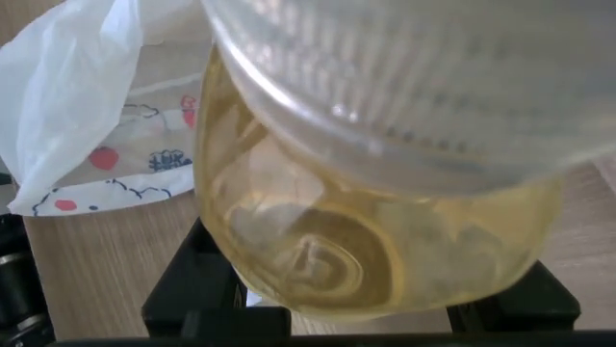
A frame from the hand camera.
Looking through the camera, the point at (46, 222) is about 278 mm away.
The camera's distance to the point at (111, 311) comes out to 270 mm.
Taking depth into account, the point at (76, 281) and the point at (111, 311) are 40 mm apart.
From the lens, the point at (151, 176) is about 267 mm away.
In this image, the depth of the point at (21, 104) is roughly 238 mm.
The point at (141, 220) lies at roughly 303 mm from the camera.
Taking depth into account, the point at (151, 176) and the point at (46, 297) are 132 mm apart.
